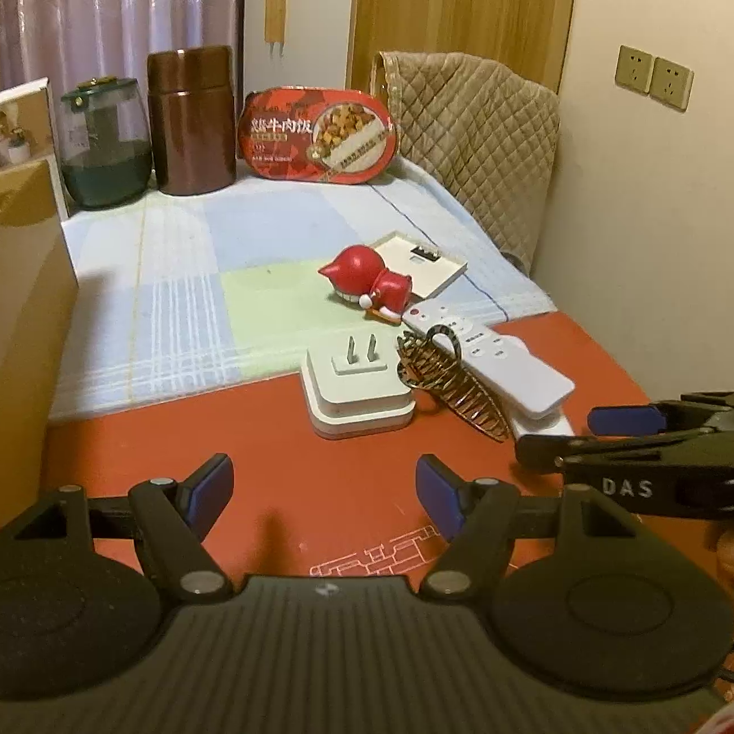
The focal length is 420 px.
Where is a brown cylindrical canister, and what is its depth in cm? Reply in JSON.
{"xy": [191, 95], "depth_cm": 41.5}
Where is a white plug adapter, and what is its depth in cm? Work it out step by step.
Pixel: (354, 390)
Endpoints: (304, 392), (397, 376)
Size in pixels = √((397 − 304)² + (392 − 376)²) = 94 px
Physical size ≈ 5.6 cm
Depth = focal length × physical size ÷ size in pixels = 420 × 5.6 ÷ 94 = 25.0 cm
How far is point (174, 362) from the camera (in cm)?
28.1
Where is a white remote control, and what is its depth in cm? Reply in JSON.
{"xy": [527, 380], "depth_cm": 23.4}
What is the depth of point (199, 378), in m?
0.272
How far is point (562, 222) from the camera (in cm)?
80.4
